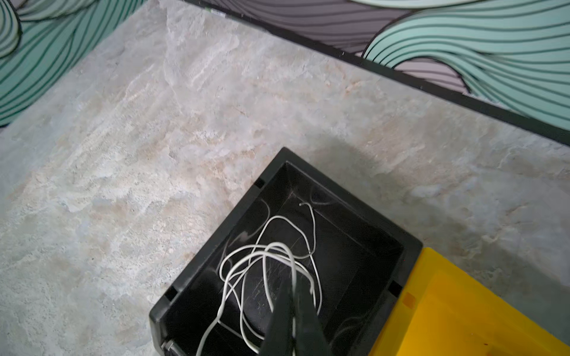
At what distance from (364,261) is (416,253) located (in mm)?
75

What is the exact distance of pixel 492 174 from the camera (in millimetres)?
227

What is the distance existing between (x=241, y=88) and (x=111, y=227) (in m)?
0.23

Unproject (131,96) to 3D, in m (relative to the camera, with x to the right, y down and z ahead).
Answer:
(-0.240, -0.110, 0.295)

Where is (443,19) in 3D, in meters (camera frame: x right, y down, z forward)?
(0.178, -0.175, 0.238)

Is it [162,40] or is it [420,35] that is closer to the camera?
[420,35]

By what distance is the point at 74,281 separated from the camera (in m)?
0.21

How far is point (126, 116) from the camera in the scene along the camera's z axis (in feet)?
0.93

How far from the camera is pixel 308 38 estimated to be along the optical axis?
1.105ft

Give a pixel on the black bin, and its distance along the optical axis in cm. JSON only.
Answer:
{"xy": [216, 234], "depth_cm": 14.2}

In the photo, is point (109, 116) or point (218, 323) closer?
point (218, 323)

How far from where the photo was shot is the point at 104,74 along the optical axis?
312 millimetres

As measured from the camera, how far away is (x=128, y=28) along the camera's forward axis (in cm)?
34.7

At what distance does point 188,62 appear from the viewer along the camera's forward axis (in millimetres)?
313

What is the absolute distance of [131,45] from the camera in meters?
0.33

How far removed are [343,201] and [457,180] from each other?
17.0 cm

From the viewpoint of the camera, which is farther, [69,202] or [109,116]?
[109,116]

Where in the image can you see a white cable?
[271,245]

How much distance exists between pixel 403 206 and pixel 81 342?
346mm
